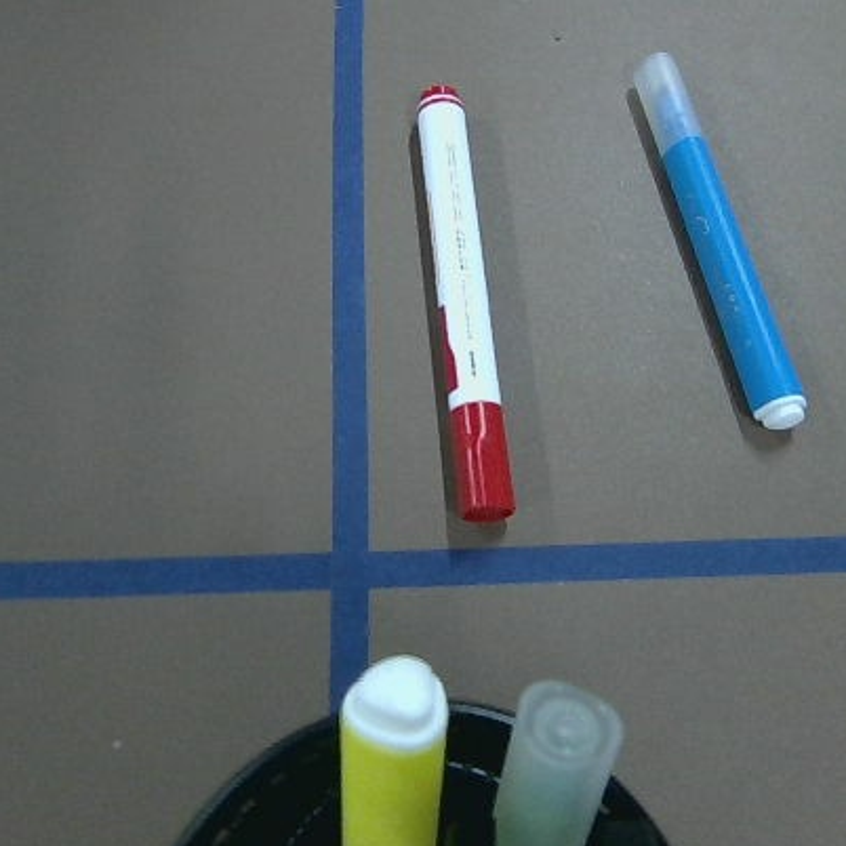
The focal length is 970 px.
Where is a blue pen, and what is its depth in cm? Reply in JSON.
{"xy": [722, 272], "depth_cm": 29.3}
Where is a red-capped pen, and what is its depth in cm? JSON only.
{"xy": [461, 318], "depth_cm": 28.3}
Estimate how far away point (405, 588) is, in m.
0.261
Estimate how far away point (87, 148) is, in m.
0.317
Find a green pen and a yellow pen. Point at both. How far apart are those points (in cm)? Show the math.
Green pen: pixel (554, 771), depth: about 16.9 cm
Yellow pen: pixel (392, 760), depth: about 16.9 cm
Gap across the image: about 2.8 cm
Depth gap = 16.9 - 16.9 = 0.0 cm
Distance = sqrt(gap across the image^2 + depth gap^2) = sqrt(2.8^2 + 0.0^2) = 2.8 cm
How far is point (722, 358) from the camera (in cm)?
29.2
